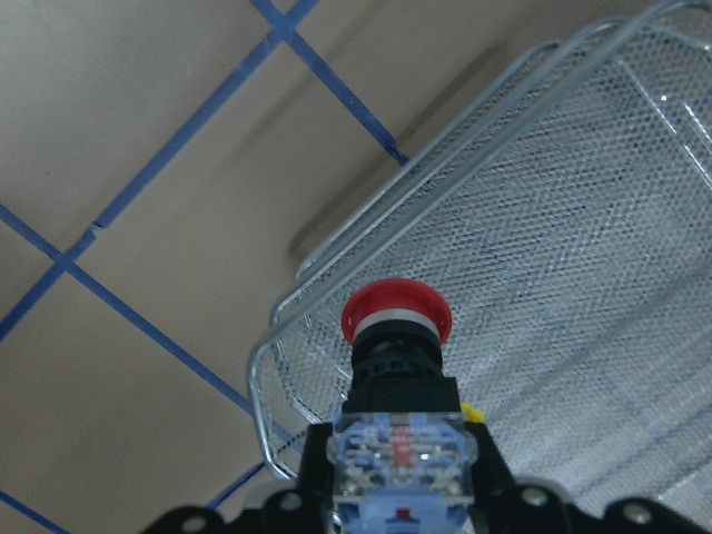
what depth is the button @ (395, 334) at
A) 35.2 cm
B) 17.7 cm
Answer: B) 17.7 cm
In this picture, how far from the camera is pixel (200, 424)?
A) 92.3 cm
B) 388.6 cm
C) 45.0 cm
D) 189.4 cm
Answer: C) 45.0 cm
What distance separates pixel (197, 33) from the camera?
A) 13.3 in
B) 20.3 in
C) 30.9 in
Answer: A) 13.3 in
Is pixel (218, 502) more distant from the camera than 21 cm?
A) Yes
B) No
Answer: A) Yes
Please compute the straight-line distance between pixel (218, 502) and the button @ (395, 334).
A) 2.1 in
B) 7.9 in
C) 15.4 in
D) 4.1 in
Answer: C) 15.4 in
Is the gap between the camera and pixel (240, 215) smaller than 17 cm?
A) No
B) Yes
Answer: A) No
